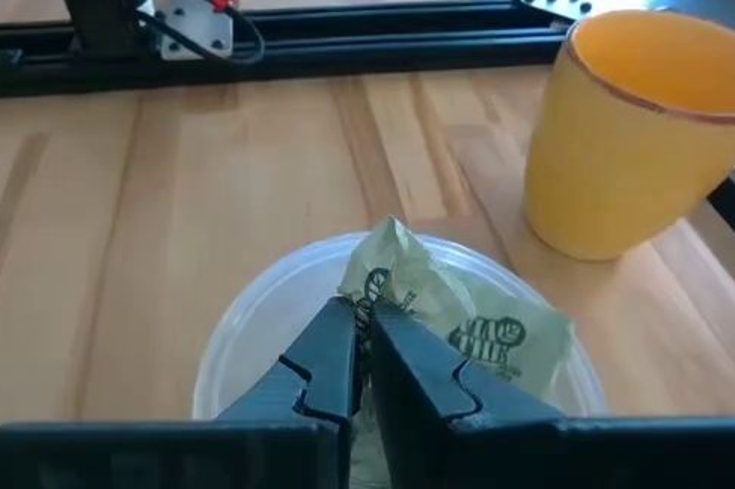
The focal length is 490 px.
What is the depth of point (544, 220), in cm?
25.8
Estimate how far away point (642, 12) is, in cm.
22.2
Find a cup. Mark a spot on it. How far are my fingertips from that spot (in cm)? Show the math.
Where the fingertips would meet: pixel (371, 325), depth ≈ 10.9 cm
Cup: pixel (619, 103), depth ≈ 18.6 cm
Ahead = object depth - fingertip depth = 18.6 - 10.9 = 7.7 cm
Right of the fingertips ≈ 10.2 cm
Down from the fingertips ≈ -7.1 cm
Total distance = √(ahead² + right² + down²) = √(7.7² + 10.2² + (-7.1)²) = 14.6 cm
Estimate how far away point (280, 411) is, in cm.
6.0
